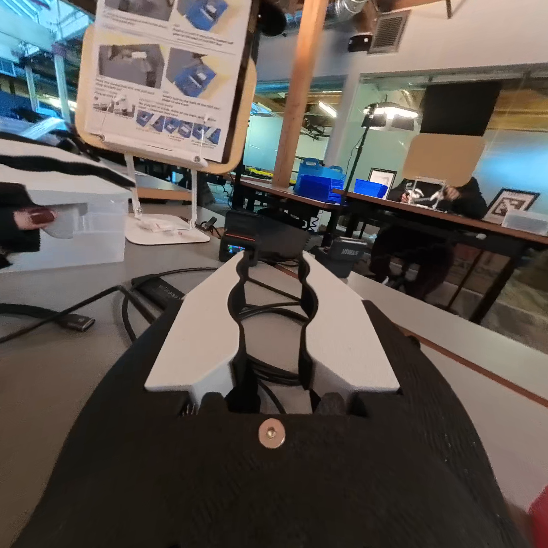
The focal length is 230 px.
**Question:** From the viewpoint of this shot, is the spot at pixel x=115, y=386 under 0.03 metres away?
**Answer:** no

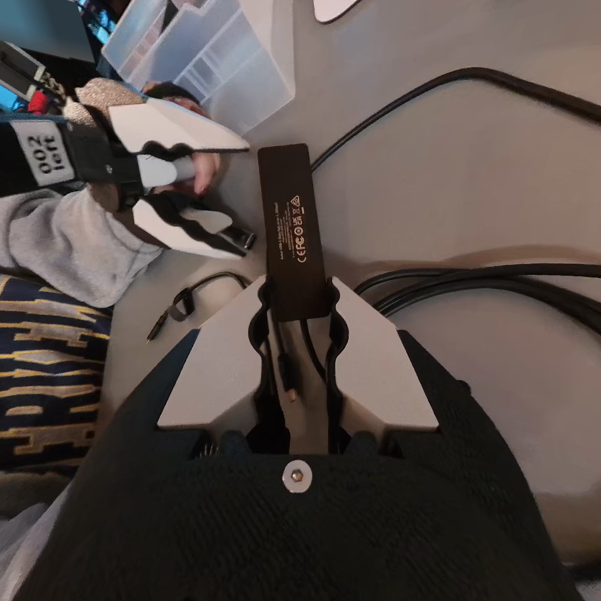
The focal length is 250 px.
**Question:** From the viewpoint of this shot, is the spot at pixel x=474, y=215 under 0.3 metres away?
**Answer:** yes

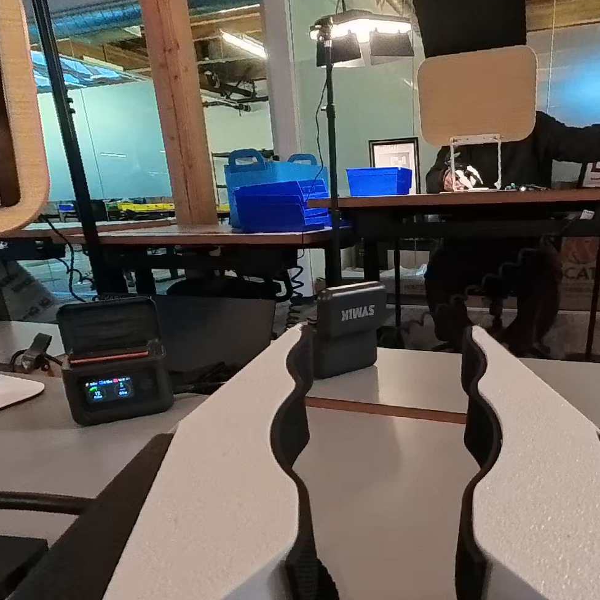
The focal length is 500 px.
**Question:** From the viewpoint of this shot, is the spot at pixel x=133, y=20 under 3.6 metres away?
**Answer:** no

